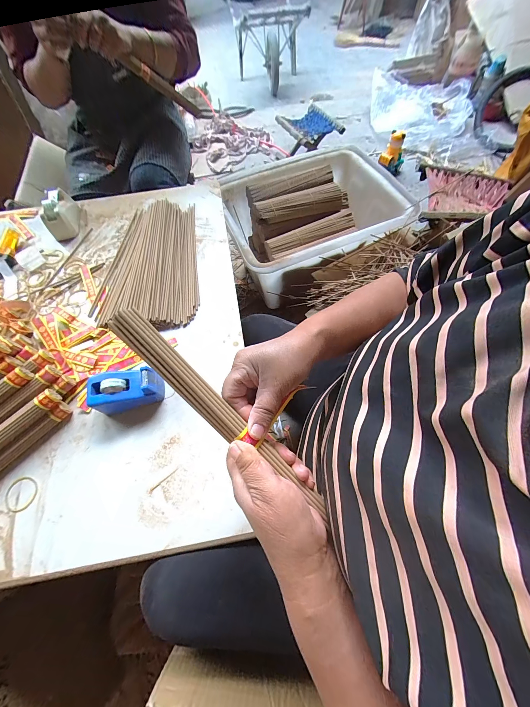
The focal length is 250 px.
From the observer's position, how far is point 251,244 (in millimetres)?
1025

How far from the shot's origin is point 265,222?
847 millimetres

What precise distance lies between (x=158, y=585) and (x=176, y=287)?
468 millimetres

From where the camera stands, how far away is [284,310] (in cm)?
97.5

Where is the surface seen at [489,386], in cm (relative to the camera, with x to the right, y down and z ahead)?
(12.8, 1.9, 14.4)

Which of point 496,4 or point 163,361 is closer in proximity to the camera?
point 163,361

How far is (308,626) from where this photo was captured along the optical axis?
16.9 centimetres

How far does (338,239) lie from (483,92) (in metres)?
1.68

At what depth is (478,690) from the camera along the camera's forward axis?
113 millimetres

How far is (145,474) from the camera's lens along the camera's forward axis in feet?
1.23

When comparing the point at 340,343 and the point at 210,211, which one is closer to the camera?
the point at 340,343

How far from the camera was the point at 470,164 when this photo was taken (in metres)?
1.30

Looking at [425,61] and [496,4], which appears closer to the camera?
[496,4]

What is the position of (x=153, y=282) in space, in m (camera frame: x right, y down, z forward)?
(-0.220, -0.141, 0.501)

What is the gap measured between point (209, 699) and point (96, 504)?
0.882 ft

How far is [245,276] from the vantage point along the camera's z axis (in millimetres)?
1079

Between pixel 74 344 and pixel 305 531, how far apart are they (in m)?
0.49

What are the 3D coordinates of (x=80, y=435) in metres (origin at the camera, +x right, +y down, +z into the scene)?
(-0.294, 0.131, 0.403)

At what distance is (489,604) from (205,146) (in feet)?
6.49

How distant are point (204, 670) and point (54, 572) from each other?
9.12 inches

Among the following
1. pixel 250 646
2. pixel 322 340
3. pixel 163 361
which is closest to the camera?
pixel 163 361

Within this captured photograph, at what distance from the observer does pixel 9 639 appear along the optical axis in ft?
1.81

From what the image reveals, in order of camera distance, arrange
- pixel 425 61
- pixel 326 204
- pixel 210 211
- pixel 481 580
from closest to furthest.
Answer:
pixel 481 580, pixel 210 211, pixel 326 204, pixel 425 61
